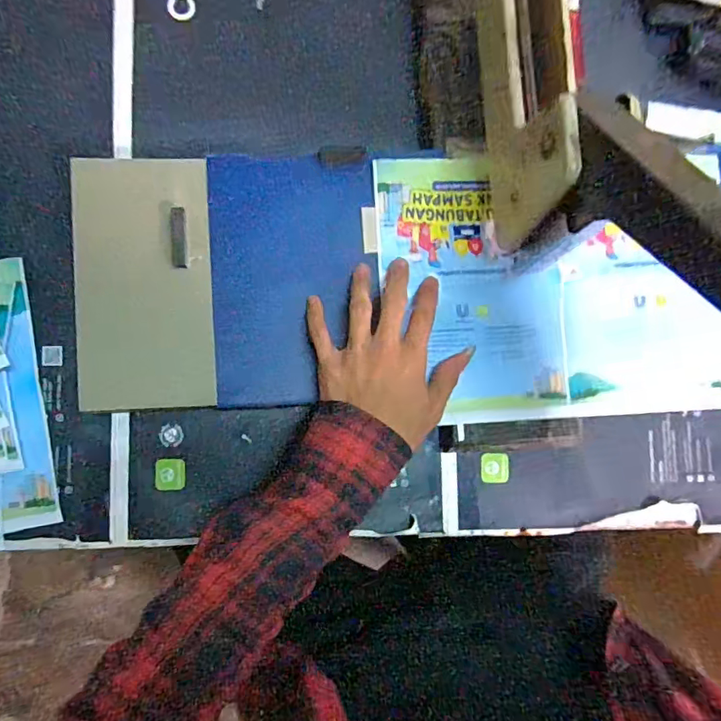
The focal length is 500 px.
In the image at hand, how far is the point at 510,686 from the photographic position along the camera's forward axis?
388 mm

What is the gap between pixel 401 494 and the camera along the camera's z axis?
1.399ft

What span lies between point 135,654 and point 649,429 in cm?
45.8

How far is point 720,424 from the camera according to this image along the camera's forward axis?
49.1cm

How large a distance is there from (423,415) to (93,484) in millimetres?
276

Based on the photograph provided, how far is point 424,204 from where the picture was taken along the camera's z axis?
441mm

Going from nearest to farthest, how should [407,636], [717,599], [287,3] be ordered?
1. [407,636]
2. [287,3]
3. [717,599]

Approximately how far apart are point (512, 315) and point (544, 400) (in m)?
0.08

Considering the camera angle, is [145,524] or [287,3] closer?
[145,524]

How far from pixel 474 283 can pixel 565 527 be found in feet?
0.74

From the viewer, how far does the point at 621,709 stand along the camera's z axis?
1.097 feet

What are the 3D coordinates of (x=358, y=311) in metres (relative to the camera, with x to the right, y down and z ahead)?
(-0.004, -0.037, 0.394)

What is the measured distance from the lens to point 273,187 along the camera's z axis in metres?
0.42

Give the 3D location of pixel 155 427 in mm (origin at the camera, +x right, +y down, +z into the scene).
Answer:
(-174, 57, 398)

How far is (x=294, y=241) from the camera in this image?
16.52 inches

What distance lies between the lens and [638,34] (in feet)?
1.78

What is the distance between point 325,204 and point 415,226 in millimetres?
77

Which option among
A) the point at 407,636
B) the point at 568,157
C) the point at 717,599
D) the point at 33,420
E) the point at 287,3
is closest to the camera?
the point at 568,157

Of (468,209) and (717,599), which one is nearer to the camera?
(468,209)

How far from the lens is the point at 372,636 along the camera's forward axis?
437mm

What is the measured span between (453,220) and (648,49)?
11.25 inches

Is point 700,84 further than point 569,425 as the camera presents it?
Yes

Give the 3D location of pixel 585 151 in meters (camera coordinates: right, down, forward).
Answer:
(0.128, -0.119, 0.318)
